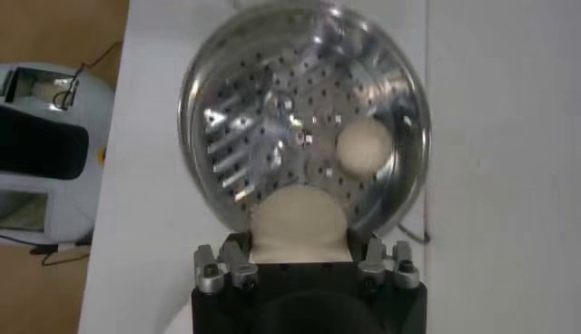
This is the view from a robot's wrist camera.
The picture puts the basket located at (x=273, y=109) at a depth of 40 cm.
Along the camera's viewing axis, pixel (x=405, y=151) is 38 cm out.
By my estimate, pixel (x=22, y=270) is 107 cm from the camera.
Pixel (x=335, y=122) is at a depth of 42 cm.
The estimated depth of pixel (x=477, y=295) from the camera is 60 cm.
